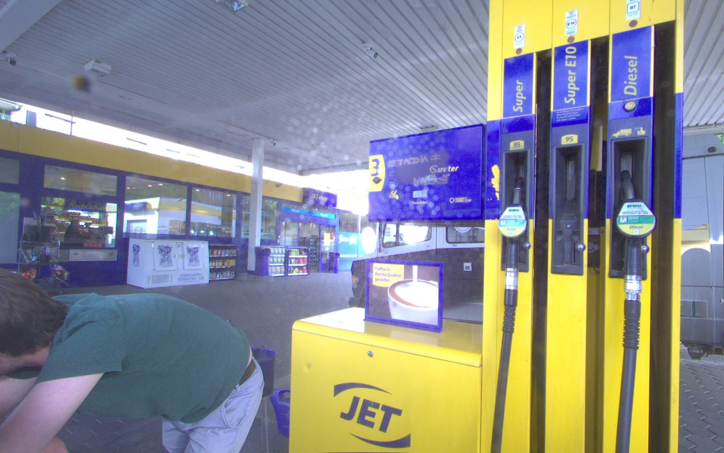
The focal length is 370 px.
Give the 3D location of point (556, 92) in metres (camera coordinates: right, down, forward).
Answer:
(0.71, -0.49, 1.35)

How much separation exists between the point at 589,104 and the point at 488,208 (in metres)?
0.49

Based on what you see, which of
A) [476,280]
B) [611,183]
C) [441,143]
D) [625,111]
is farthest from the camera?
[476,280]

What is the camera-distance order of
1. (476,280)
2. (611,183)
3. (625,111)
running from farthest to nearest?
1. (476,280)
2. (625,111)
3. (611,183)

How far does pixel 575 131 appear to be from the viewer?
1267 mm

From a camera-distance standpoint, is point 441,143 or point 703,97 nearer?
point 703,97

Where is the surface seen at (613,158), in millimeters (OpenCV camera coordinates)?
(728, -208, 1075)

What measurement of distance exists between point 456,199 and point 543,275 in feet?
13.3

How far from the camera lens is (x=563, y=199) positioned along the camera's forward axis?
131 cm

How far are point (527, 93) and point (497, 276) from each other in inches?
169

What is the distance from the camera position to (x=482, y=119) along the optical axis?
1.23m

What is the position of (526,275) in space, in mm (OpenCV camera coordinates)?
(2168, 526, 4893)

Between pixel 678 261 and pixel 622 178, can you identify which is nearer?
pixel 678 261

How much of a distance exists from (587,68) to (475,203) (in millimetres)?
486

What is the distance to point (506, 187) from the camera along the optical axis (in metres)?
1.38

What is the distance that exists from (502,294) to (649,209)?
4141 mm

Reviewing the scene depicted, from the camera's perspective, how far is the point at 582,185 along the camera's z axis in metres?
1.12

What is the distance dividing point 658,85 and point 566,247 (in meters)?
0.55

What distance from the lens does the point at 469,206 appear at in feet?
4.67

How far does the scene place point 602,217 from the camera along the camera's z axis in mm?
1021

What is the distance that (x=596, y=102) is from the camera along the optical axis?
1.22 m

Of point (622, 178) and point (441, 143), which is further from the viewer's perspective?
point (441, 143)

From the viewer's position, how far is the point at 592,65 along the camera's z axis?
4.05 ft
